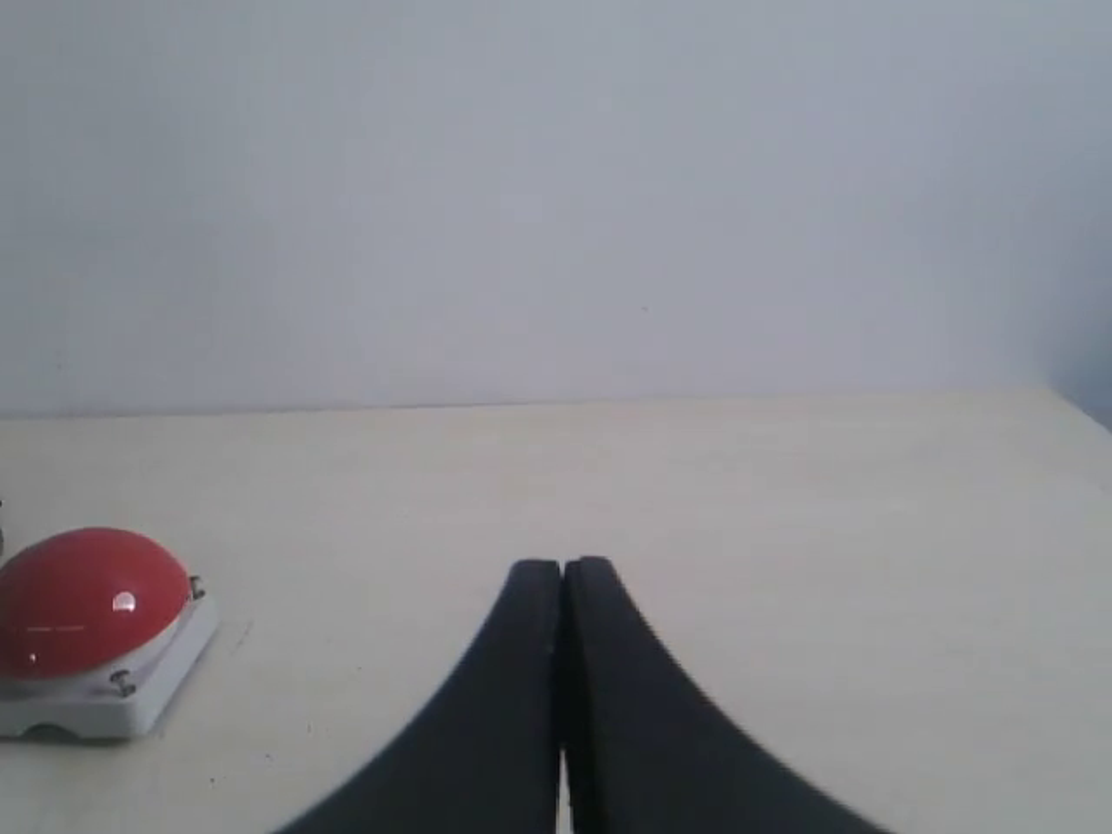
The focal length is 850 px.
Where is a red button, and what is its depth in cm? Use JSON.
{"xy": [94, 591], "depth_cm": 38.0}
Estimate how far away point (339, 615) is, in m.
0.462
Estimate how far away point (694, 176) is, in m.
0.628
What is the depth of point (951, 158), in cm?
63.1
